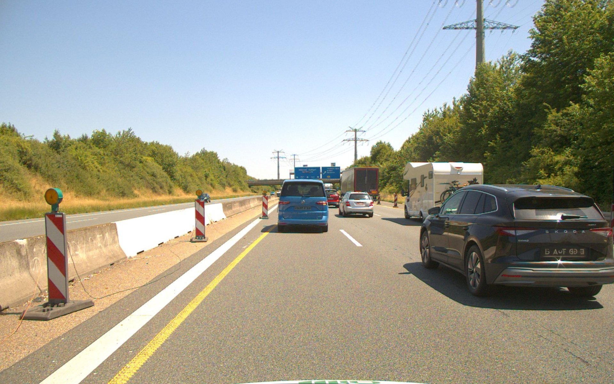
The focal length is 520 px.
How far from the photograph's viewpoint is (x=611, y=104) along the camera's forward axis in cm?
2677

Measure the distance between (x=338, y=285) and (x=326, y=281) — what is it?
43cm

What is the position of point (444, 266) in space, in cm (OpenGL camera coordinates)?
(258, -145, -1008)

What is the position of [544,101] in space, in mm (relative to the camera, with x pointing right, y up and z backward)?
(16661, 5940, -37022)

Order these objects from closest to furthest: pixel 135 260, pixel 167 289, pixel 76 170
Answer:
pixel 167 289 < pixel 135 260 < pixel 76 170

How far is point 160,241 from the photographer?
1454 centimetres

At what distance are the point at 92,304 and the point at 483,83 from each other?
57550mm

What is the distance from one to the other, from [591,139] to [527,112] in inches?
617

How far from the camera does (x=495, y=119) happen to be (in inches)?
1914

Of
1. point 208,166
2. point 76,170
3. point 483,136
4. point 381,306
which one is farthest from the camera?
point 76,170

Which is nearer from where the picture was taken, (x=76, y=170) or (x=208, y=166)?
(x=208, y=166)

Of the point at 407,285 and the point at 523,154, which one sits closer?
the point at 407,285

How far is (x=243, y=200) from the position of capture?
38934 mm

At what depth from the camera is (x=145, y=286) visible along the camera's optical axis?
8.09 m

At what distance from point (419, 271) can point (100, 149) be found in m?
77.1

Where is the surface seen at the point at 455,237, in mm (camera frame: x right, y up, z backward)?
(2377, -763, -8524)

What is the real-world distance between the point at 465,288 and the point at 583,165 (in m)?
25.5

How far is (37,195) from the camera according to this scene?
51.4 meters

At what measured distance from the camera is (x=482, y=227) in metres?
7.51

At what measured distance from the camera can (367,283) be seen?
8475 mm

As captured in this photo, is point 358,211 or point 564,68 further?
point 564,68

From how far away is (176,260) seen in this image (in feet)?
36.1

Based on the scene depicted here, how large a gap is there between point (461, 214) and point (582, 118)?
2137 centimetres
